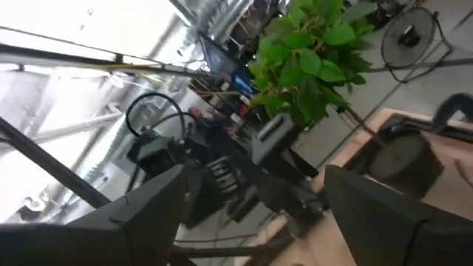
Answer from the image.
camera range to the plant seen at 310,63 ... 31.9 centimeters
fingertip aim correction toward the plant seen at 310,63 ... 9.1 centimeters to the right, 3.4 centimeters up
